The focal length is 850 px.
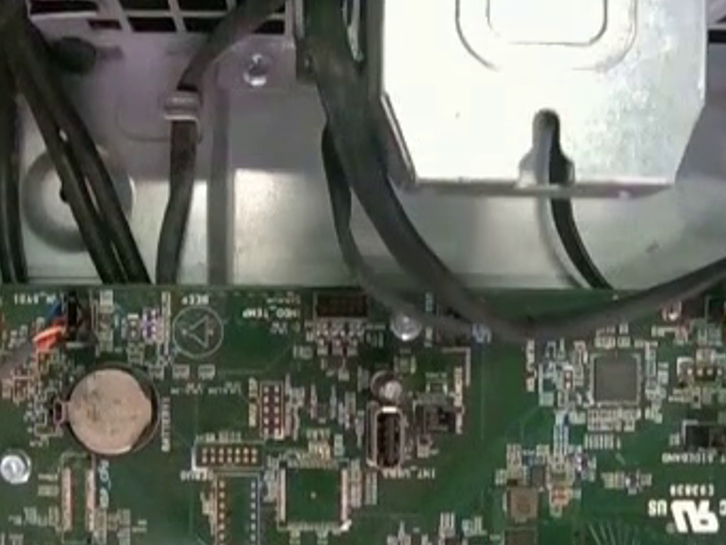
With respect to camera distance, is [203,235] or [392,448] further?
[203,235]

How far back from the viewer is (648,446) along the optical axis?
21.0 cm

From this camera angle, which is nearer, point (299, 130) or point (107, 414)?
point (107, 414)

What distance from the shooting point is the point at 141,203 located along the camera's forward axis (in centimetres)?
21.8

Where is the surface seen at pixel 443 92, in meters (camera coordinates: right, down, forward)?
(0.011, -0.026, 0.128)

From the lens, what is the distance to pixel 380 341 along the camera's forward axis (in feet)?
0.674

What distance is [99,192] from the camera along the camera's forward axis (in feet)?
0.690

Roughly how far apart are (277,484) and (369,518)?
24 mm

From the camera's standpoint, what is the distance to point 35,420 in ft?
0.642

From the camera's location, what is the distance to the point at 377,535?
201 millimetres

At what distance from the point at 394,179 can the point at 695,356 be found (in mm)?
114

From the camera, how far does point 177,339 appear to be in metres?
0.201

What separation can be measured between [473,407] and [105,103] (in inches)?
4.81

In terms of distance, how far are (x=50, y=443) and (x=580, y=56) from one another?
14.5cm

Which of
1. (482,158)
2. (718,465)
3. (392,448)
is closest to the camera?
(482,158)

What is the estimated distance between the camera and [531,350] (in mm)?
210

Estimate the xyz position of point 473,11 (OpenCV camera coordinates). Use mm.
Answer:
(16, -38, 129)

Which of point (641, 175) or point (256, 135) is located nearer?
point (641, 175)

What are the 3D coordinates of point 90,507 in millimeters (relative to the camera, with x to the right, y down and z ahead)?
(-66, 57, 195)

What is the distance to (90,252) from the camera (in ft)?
0.689

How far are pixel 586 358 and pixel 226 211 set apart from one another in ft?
0.320

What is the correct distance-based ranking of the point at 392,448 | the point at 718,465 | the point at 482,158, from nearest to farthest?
the point at 482,158 < the point at 392,448 < the point at 718,465

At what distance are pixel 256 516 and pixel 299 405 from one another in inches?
1.13
